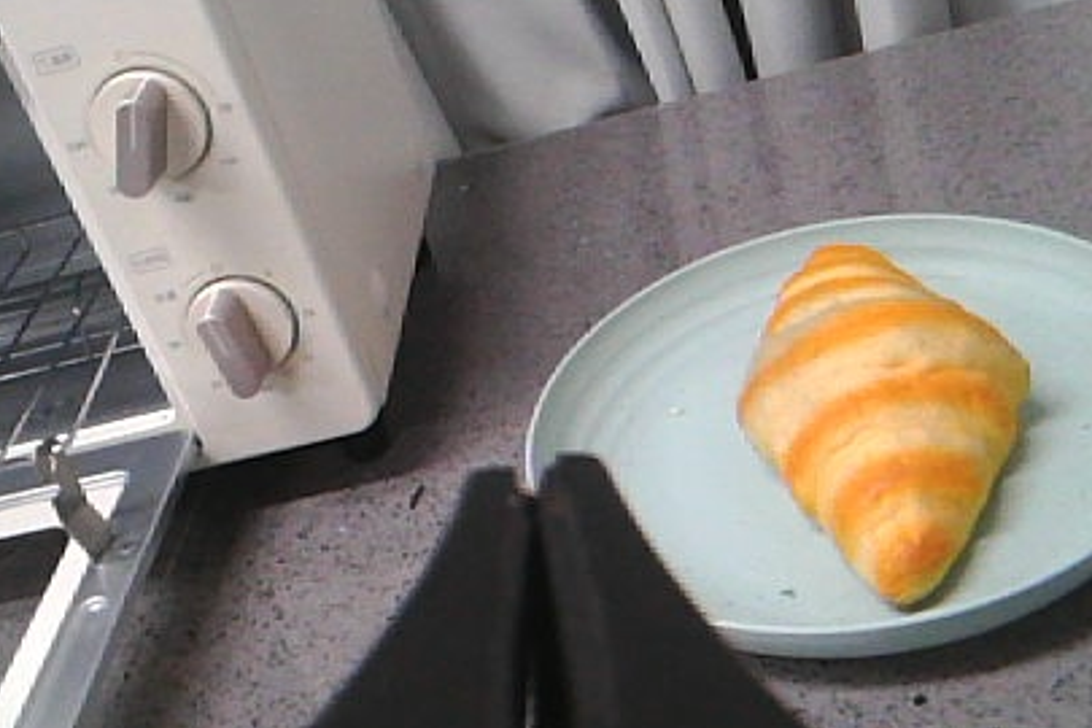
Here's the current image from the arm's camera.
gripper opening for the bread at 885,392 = 78 mm
